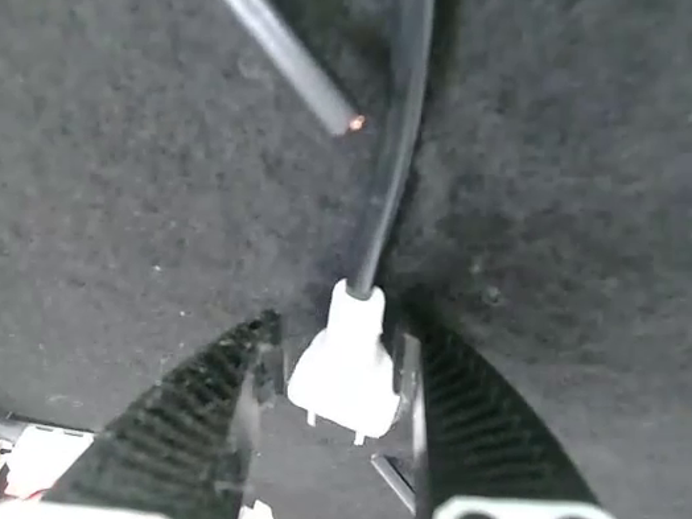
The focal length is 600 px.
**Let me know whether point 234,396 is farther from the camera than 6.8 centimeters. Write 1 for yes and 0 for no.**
1

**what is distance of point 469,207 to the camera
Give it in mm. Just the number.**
96

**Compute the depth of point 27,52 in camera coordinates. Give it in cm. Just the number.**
9.4

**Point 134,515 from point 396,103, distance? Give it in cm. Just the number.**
6.5

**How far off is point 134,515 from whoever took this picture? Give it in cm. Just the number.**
7.9

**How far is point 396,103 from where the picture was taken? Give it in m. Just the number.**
0.082

